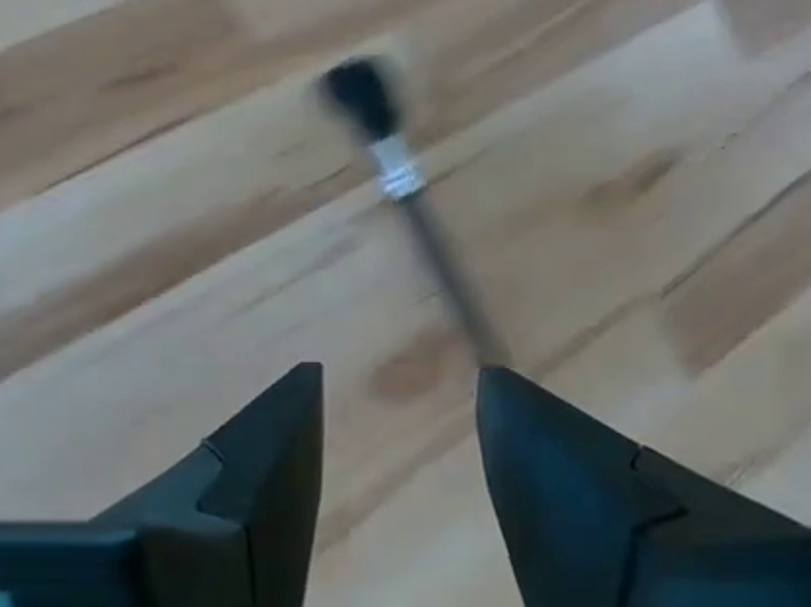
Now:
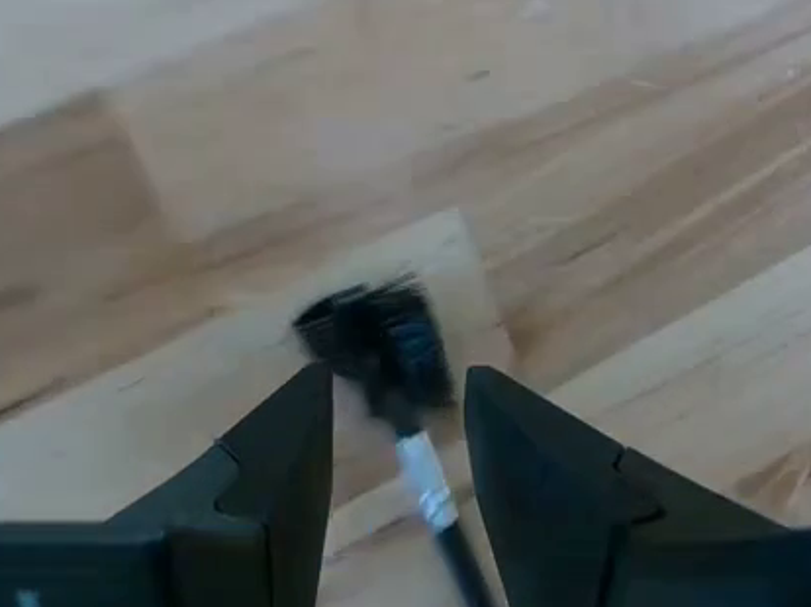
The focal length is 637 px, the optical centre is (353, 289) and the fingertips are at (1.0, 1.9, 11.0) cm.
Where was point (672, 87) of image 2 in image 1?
out of view
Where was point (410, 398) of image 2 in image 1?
[378, 128]
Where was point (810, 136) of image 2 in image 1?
out of view
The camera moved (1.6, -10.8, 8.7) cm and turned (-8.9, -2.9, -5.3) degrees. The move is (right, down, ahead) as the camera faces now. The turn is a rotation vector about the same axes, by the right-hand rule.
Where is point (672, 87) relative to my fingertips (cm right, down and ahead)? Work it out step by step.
Same point in image 1: out of view, so can't triangulate
Estimated depth ≈ 12.4 cm
Right of the camera = (x - centre x) × depth / focal length = (672 - 353) × 12.4 / 637 = 6.2 cm
Down from the camera = (y - centre y) × depth / focal length = (87 - 289) × 12.4 / 637 = -3.9 cm
Offset = (right, down, depth) - fingertips = (6.2, -3.9, 12.4) - (1.0, 1.9, 11.0) = (5.2, -5.8, 1.4) cm
Between the fingers? no
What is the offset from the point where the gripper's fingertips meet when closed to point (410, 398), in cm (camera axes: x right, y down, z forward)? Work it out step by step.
Same point in image 1: (378, 128)
Lens distortion: small
With the camera's turn undone = (378, 128) rotated by (8.9, 2.9, 5.3) degrees = (433, 22)
Disparity in y = 22 - 398 = -376 px
Pixels from centre = 22 - 289 = -267 px
Depth = (focal length × move down - pixels from centre × move ahead) / disparity = (637 × (-10.8) - (-267) × 8.7) / (-376) = (-6879.6 - (-2322.9)) / (-376) = -4556.7 / (-376) = 12.1 cm
Right of the camera = (x - centre x) × depth / focal length = (410 - 353) × 12.1 / 637 = 1.1 cm
Down from the camera = (y - centre y) × depth / focal length = (398 - 289) × 12.1 / 637 = 2.1 cm
Offset = (right, down, depth) - fingertips = (1.1, 2.1, 12.1) - (1.0, 1.9, 11.0) = (0.1, 0.2, 1.1) cm
Between the fingers? maybe
